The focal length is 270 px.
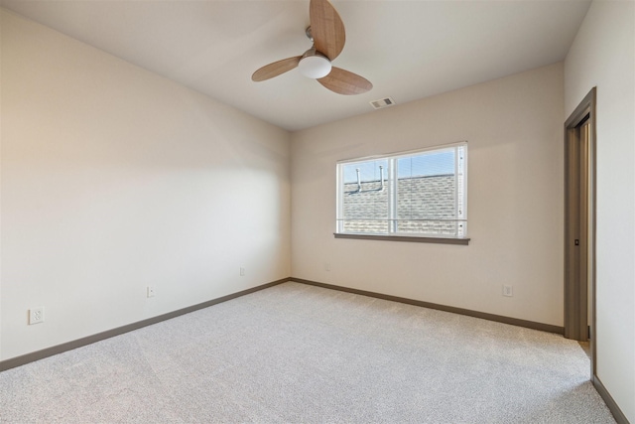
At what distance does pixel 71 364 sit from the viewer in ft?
6.75

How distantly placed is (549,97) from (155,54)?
3.80m

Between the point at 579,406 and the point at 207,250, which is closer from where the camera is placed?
the point at 579,406

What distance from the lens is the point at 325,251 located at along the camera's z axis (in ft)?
14.1

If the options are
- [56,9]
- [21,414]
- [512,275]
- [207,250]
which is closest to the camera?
[21,414]

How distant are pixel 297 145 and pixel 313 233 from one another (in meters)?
1.53

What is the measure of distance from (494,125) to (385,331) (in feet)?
8.10

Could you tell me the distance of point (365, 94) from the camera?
3.28 meters

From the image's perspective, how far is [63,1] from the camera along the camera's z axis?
1.93m

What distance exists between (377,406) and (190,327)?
203cm

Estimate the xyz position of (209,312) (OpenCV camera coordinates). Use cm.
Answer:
(-127, 119, 321)

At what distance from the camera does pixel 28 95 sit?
2104 millimetres

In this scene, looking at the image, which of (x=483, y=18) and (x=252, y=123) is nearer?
(x=483, y=18)

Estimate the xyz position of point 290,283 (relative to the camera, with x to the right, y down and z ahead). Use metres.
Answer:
(-0.46, 1.20, 4.55)

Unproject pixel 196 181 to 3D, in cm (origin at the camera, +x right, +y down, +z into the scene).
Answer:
(-147, -37, 330)

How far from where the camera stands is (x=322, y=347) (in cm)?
236

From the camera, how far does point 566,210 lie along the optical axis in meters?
2.52

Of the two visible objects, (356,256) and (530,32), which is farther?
(356,256)

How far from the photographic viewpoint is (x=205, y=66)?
8.92 ft

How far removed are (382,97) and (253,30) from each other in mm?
1769

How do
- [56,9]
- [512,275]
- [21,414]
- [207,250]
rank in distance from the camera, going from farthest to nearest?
[207,250], [512,275], [56,9], [21,414]

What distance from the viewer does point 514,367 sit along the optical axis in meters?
2.02

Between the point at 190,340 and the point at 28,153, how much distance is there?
6.53 ft
